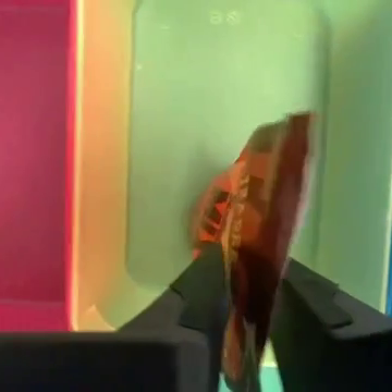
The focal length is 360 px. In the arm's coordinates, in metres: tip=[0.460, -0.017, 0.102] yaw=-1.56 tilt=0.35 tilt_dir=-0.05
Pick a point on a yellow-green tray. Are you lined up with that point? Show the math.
Yellow-green tray: at (353, 164)
Spot straight below the gripper: (226, 229)
Offset right in the image ≈ 0.061 m
Offset up in the image ≈ 0.035 m
Image right, in the arm's axes = (cos(yaw), sin(yaw)) = (cos(-1.56), sin(-1.56)) = (0.011, -1.000)
Image up, in the arm's axes = (-sin(yaw), cos(yaw)) = (1.000, 0.011)
Move = offset right · image right + offset up · image up = 0.061 · (0.011, -1.000) + 0.035 · (1.000, 0.011) = (0.036, -0.061) m
Goal = tip + move = (0.460, -0.017) + (0.036, -0.061) = (0.496, -0.078) m
Distance to move = √(0.036² + (-0.061)²) = 0.071 m
Lined up (within 0.02 m)? 0.071 ≥ 0.02, so no
